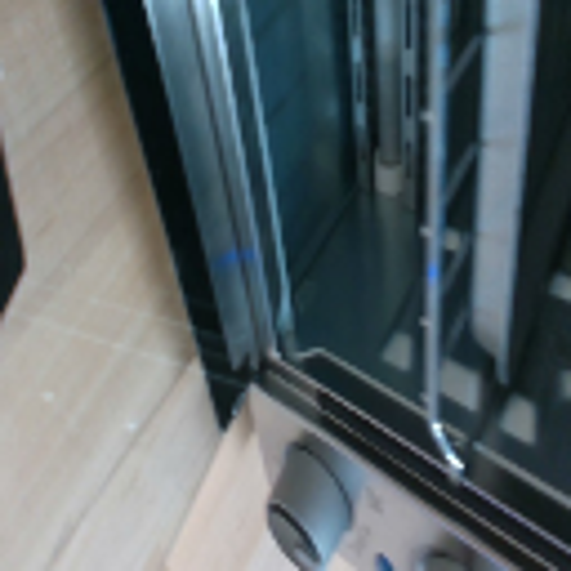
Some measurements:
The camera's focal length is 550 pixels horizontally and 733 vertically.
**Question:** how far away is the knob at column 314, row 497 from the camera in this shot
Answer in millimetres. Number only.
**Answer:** 221

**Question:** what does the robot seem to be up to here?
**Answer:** It seems to be working at an oven-like appliance, possibly handling a wire rack, though the exact step isn't clear.

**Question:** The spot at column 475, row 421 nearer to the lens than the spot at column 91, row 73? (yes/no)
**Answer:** No

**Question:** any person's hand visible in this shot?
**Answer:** No, there's no hand in view.

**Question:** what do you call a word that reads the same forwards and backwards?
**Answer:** It's called a palindrome.

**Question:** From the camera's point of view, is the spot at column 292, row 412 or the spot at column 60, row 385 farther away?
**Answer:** spot at column 292, row 412

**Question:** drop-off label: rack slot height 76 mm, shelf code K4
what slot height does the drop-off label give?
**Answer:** The label gives a slot height of 76 mm.

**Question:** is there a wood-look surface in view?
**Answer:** Yes, there's a light wood-look surface on the left.

